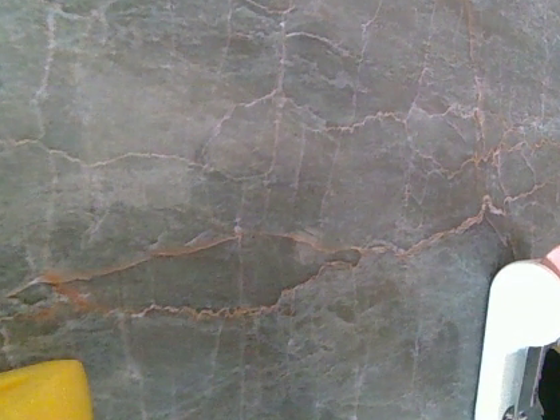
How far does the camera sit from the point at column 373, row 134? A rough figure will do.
13 cm

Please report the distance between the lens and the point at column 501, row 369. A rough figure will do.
16 cm

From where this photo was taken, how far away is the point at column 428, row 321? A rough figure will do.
15 cm

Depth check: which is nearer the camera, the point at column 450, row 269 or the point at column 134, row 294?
the point at column 134, row 294

